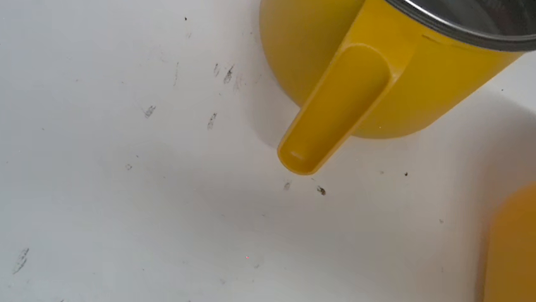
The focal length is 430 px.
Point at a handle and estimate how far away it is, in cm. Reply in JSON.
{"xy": [378, 45], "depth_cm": 18.2}
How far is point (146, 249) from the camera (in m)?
0.238
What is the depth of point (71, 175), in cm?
24.4
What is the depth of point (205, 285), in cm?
23.9
